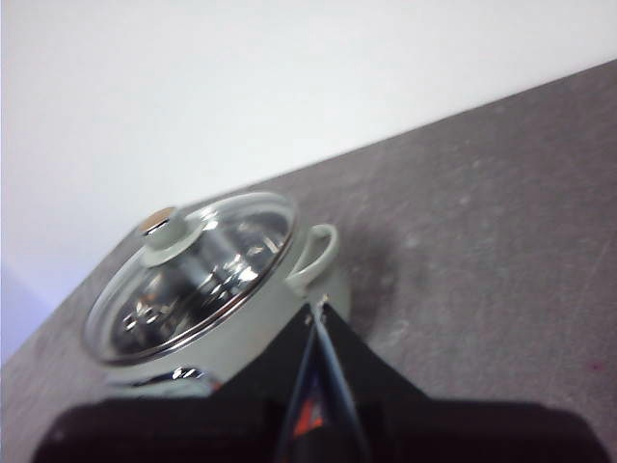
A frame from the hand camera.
> Say right or left: where are the gripper jaws relative to the lid in the photo?
right
> fingertips short of the lid after moving the gripper 70 centimetres forward? True or false?
False
> In this frame, does nudging the pot at pixel (219, 275) right put more distance between it and the gripper? True or false?
False
> Is a 69 centimetres forward movement of the gripper going to overshoot the pot at pixel (219, 275) with the fingertips? True or false?
True
